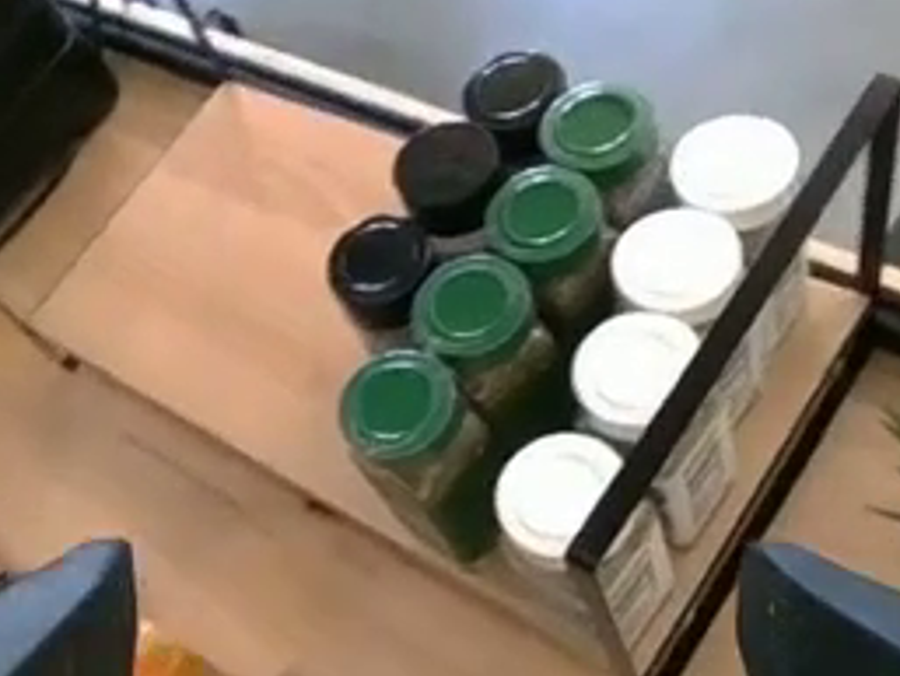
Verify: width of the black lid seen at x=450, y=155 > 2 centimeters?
Yes.
